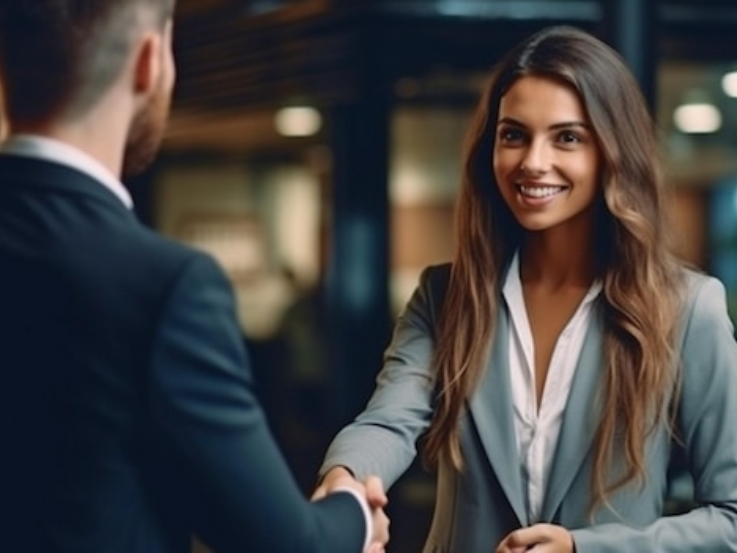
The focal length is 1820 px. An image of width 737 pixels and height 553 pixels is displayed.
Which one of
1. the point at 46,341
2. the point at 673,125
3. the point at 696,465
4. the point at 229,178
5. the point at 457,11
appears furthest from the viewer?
the point at 229,178

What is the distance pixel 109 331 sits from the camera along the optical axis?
1.74m

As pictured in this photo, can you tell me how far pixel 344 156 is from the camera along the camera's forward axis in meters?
9.17

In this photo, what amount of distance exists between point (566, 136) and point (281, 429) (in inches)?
385

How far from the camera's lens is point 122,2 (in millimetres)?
1821

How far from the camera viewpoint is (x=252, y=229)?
15.7 meters

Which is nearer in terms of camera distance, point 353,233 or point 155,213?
point 353,233

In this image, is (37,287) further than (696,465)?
No

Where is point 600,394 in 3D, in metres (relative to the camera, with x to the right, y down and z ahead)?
(0.32, 0.16, 2.49)

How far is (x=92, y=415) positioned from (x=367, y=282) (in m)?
7.42

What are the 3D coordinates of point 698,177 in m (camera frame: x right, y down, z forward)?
(2.29, -0.69, 12.58)

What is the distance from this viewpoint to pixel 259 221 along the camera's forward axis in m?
15.5

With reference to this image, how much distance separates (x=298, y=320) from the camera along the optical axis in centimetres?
1317

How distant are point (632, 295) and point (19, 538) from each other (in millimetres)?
1052

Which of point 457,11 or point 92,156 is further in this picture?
point 457,11

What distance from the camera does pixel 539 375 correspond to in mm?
2558

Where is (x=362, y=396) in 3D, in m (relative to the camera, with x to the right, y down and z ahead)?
(-0.03, 0.59, 8.95)

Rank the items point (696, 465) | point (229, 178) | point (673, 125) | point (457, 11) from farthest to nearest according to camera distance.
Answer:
1. point (229, 178)
2. point (673, 125)
3. point (457, 11)
4. point (696, 465)

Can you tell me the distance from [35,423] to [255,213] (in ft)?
45.2

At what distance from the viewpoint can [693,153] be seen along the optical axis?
1288cm

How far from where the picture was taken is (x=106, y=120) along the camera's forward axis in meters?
1.84

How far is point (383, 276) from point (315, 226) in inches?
154

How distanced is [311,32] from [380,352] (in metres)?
1.61
